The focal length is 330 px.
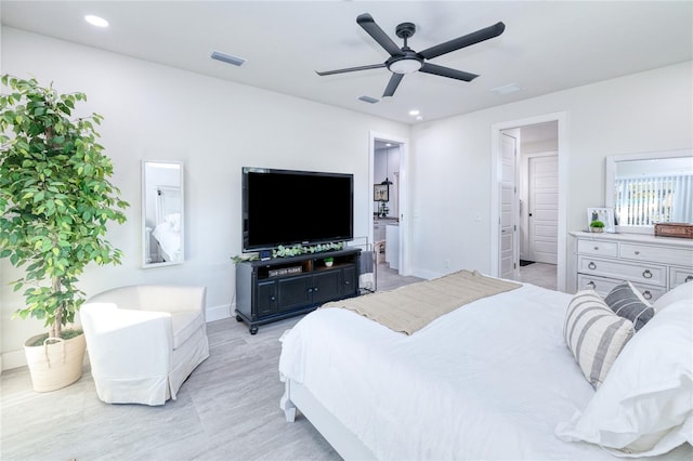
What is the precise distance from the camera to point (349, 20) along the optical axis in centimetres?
244

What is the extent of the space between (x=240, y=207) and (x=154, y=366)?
2.06 metres

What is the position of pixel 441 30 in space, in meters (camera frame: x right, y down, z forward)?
(0.75, -1.58, 2.57)

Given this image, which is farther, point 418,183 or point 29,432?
point 418,183

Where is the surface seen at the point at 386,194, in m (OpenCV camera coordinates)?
(0.94, -0.86, 7.75)

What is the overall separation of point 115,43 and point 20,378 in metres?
2.80

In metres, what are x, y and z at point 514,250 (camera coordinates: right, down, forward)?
(2.73, 0.32, 5.27)

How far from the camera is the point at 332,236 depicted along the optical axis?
4152 mm

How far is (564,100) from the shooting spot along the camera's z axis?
3.95m

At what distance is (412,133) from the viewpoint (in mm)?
5715

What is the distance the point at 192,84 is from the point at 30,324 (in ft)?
8.58

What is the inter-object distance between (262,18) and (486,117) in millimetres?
3516

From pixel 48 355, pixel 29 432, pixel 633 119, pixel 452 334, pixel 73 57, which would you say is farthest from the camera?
pixel 633 119

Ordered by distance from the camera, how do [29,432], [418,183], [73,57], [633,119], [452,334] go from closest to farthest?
[452,334] → [29,432] → [73,57] → [633,119] → [418,183]

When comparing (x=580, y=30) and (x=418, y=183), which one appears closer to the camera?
(x=580, y=30)

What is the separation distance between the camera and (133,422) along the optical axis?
198 cm

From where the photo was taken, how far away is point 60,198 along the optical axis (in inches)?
82.0

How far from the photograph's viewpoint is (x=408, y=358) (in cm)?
134

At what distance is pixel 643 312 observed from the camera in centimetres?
131

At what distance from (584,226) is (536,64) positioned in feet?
6.46

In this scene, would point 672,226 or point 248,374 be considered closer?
point 248,374

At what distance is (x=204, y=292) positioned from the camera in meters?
2.77

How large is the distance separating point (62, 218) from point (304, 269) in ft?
7.12
